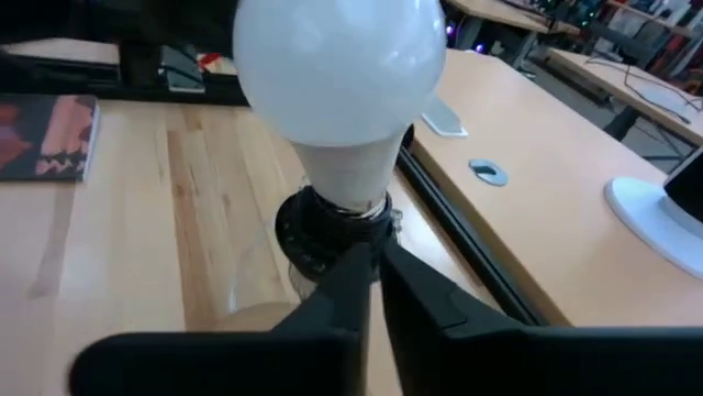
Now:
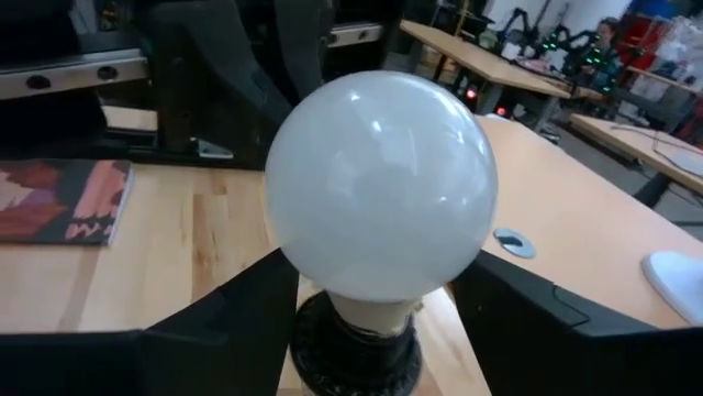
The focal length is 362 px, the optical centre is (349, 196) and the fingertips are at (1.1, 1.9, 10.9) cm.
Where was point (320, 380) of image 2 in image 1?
[307, 259]
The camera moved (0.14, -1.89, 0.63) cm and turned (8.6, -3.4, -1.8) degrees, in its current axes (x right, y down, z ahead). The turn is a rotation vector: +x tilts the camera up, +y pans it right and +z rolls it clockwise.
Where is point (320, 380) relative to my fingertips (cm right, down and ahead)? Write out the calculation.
In image 1: (307, 259)
Lens distortion: small
Without the rotation = (307, 259) rotated by (-8.6, 3.4, 1.8) degrees = (325, 315)
Shift in y = 315 - 380 = -65 px
Pixels from centre = 315 - 196 = 119 px
Depth = (focal length * move down - pixels from centre * move ahead) / shift = (362 * (-1.89) - 119 * 0.63) / (-65) = (-684.18 - 74.97) / (-65) = -759.15 / (-65) = 11.7 cm
Right of the camera = (x - centre x) * depth / focal length = (320 - 349) * 11.7 / 362 = -0.9 cm
Down from the camera = (y - centre y) * depth / focal length = (380 - 196) * 11.7 / 362 = 5.9 cm
From the fingertips = (right, down, depth) - fingertips = (-0.9, 5.9, 11.7) - (1.1, 1.9, 10.9) = (-2.0, 4.0, 0.8) cm
If I closed now, would that point be between the fingertips? no
